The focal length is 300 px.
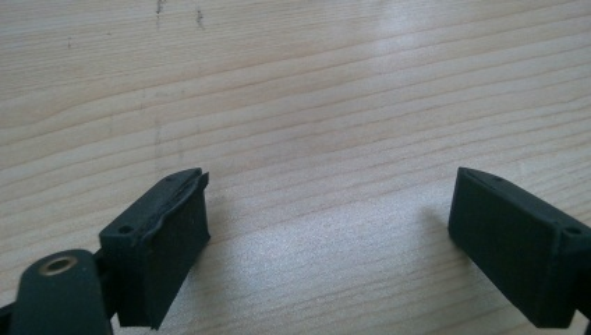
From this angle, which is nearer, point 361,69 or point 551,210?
point 551,210

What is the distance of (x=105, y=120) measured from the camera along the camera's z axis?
0.410 feet

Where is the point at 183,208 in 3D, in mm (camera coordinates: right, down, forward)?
(-28, 10, 74)

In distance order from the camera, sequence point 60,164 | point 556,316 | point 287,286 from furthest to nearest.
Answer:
point 60,164
point 287,286
point 556,316

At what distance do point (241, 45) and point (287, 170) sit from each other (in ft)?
0.23

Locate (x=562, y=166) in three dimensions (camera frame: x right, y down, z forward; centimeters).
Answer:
(10.2, 0.0, 11.5)

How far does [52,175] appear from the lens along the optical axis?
0.11 meters

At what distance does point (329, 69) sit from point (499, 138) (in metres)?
0.08

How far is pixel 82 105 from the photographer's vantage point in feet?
0.42

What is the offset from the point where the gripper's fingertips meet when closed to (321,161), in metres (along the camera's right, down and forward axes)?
(0.000, -0.010, 0.002)

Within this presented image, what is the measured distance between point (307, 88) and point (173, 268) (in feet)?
0.30

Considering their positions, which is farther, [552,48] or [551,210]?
[552,48]

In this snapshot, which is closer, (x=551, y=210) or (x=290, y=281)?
(x=551, y=210)

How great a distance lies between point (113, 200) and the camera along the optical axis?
108 millimetres

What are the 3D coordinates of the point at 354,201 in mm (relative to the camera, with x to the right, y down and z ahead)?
(21, 12, 108)

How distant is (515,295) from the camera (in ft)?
0.23

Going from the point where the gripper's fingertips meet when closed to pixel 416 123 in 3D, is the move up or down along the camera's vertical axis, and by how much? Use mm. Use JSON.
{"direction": "up", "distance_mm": 26}

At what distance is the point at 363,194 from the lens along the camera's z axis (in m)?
0.11

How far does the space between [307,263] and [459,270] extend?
0.162ft

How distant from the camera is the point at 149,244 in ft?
0.20

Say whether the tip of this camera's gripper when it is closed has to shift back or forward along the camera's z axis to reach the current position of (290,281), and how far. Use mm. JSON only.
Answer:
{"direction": "back", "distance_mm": 18}

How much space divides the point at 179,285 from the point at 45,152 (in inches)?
3.53

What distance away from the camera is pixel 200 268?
0.10m

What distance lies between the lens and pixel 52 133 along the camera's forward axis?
0.12 metres

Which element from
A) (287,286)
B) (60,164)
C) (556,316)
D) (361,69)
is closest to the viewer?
(556,316)

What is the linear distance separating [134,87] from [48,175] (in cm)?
4.9

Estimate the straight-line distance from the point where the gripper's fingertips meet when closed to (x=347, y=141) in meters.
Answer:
0.02
